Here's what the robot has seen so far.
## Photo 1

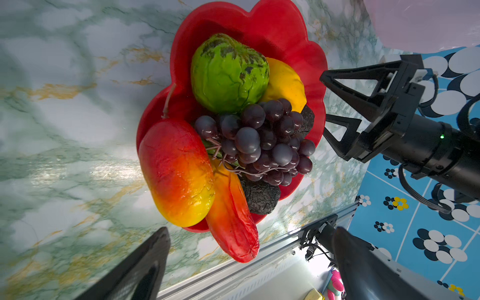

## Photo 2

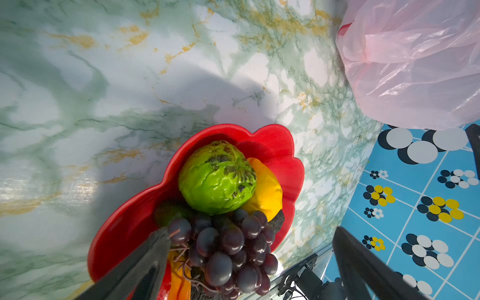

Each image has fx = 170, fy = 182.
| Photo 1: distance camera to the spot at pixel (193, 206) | 12 cm |
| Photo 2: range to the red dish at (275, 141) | 22 cm |
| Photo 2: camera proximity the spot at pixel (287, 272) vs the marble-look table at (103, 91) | the marble-look table at (103, 91) |
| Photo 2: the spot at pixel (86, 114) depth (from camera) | 13 cm |
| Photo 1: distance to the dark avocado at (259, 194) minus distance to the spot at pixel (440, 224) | -39 cm |
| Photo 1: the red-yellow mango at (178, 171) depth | 11 cm |
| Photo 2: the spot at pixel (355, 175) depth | 62 cm |
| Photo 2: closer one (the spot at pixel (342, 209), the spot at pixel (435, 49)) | the spot at pixel (435, 49) |
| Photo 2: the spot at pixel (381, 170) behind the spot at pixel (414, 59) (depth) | 48 cm |
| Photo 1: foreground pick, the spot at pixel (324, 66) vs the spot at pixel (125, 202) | the spot at pixel (125, 202) |
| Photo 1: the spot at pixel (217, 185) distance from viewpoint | 15 cm |
